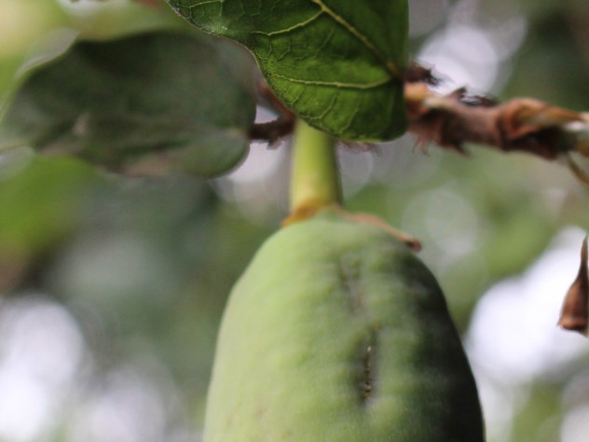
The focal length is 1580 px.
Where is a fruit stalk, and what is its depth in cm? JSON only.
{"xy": [313, 173], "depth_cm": 26.7}
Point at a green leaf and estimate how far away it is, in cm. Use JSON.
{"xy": [135, 105], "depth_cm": 26.3}
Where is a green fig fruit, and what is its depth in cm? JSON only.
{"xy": [341, 416], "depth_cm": 22.9}
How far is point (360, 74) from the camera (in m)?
0.237
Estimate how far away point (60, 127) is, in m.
0.261
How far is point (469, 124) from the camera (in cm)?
25.0
